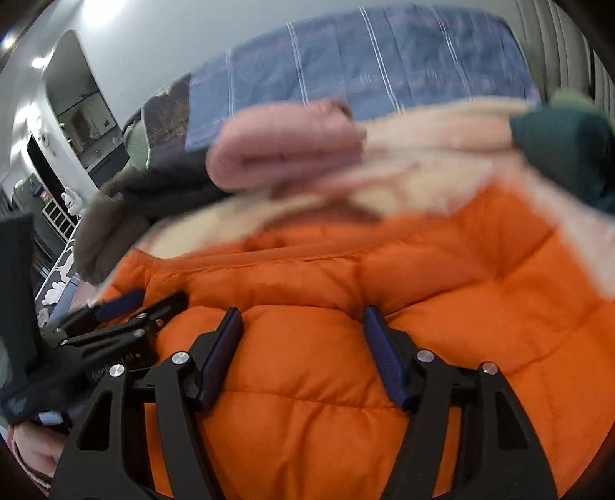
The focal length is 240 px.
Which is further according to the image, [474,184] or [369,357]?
[474,184]

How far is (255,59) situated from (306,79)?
0.27 meters

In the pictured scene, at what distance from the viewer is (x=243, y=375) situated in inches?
3.30

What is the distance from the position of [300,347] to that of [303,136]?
24.9cm

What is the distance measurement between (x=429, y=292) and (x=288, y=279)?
7.7 cm

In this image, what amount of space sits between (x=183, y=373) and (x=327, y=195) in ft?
0.72

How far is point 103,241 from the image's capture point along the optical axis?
0.37m

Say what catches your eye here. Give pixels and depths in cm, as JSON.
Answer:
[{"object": "jacket", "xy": [307, 365], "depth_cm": 8.7}]

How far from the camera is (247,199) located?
0.31 metres

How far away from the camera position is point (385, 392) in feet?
0.25

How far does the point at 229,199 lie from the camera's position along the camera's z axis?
32.8 centimetres

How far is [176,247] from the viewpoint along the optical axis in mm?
293

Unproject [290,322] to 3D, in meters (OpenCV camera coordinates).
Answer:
(-0.006, 0.034, 0.110)

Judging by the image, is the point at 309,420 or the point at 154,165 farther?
the point at 154,165

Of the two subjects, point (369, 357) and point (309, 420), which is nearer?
point (309, 420)

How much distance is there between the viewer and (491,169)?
0.716ft

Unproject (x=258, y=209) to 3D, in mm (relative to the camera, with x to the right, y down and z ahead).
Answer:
(-55, -51, 281)

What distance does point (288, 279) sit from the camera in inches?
5.05
